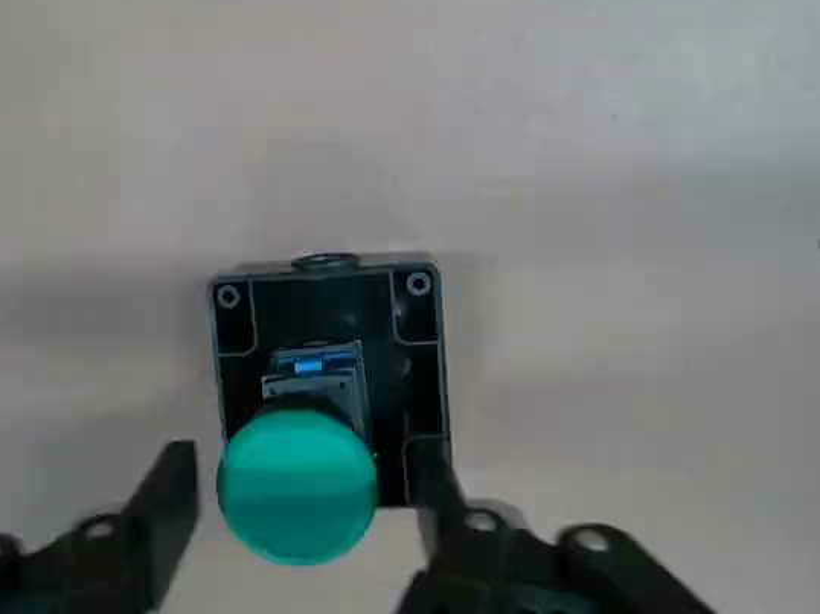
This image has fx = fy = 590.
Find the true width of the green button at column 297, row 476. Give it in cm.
3.6
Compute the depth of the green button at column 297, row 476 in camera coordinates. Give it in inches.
5.3
